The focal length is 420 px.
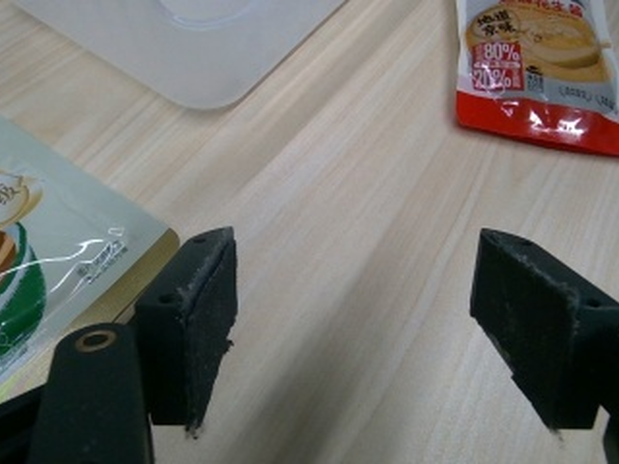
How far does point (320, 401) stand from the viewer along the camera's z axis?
0.135m

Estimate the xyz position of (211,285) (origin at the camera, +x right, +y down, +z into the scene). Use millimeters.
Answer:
(-18, 10, 79)

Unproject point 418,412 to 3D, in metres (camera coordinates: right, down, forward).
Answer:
(0.036, 0.059, 0.136)

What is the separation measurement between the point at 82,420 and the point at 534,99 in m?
0.211

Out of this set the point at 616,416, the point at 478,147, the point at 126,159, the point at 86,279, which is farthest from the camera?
the point at 478,147

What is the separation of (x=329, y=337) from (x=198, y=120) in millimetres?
107

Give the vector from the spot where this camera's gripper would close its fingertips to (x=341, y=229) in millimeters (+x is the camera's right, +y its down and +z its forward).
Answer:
(0, -9, 51)

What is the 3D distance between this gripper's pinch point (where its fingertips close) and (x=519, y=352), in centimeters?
4.6

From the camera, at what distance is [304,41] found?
211 millimetres

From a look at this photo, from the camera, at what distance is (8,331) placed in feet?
0.412

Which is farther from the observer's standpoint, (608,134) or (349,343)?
(608,134)

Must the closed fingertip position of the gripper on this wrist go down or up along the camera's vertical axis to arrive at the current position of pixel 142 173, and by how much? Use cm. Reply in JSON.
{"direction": "up", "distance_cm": 3.1}

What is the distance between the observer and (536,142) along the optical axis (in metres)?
0.194

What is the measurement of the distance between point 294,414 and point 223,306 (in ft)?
0.210

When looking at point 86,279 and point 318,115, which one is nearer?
point 86,279

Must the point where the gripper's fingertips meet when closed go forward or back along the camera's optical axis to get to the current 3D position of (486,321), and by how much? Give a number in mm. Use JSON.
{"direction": "back", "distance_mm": 20}

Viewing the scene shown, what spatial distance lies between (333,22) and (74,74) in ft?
0.418

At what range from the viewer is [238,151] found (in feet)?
0.578

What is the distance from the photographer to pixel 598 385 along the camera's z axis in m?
0.069

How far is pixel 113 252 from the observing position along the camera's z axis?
0.145 m

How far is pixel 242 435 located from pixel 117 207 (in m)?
0.090

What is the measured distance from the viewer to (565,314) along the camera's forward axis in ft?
0.227

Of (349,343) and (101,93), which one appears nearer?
(349,343)

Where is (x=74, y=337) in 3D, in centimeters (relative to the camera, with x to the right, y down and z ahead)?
(-3.7, 1.7, 6.7)

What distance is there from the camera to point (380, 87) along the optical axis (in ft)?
0.659

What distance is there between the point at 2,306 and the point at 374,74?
17.7 centimetres

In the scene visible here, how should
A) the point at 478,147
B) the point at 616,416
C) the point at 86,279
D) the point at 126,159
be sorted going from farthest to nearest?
1. the point at 478,147
2. the point at 126,159
3. the point at 86,279
4. the point at 616,416
